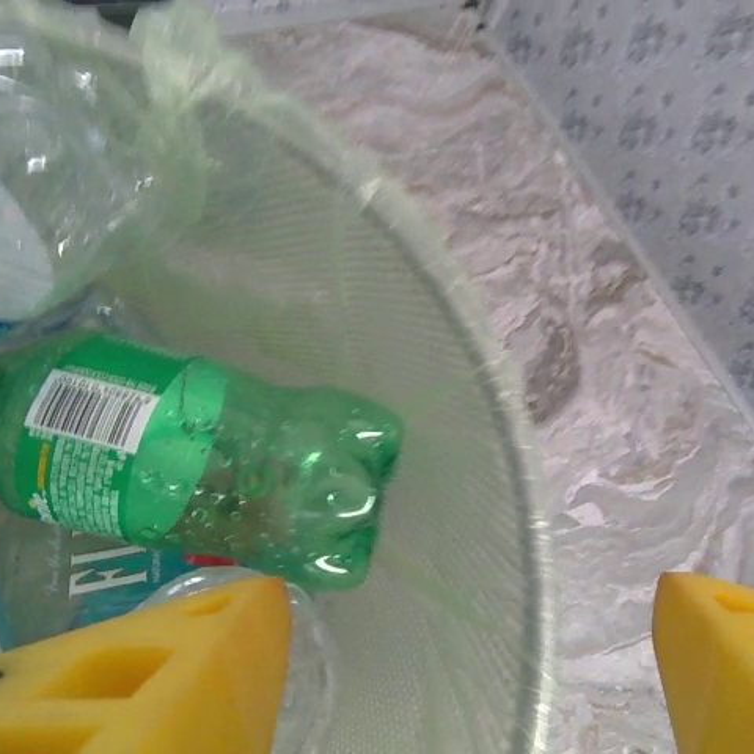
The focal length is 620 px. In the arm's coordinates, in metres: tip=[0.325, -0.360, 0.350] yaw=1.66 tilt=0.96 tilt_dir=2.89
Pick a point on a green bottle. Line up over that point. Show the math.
Green bottle: at (104, 435)
Spot straight below the gripper: (236, 649)
Offset right in the image ~ -0.065 m
Offset up in the image ~ 0.048 m
Image right, in the arm's axes = (cos(yaw), sin(yaw)) = (cos(1.66), sin(1.66)) = (-0.089, 0.996)
Image up, in the arm's axes = (-sin(yaw), cos(yaw)) = (-0.996, -0.089)
Move = offset right * image right + offset up * image up = -0.065 * (-0.089, 0.996) + 0.048 * (-0.996, -0.089) = (-0.042, -0.069) m
Target = tip + move = (0.325, -0.360) + (-0.042, -0.069) = (0.283, -0.429) m
Distance to move = sqrt((-0.042)**2 + (-0.069)**2) = 0.081 m
Lined up already (within 0.02 m)? 0.081 >= 0.02, so no
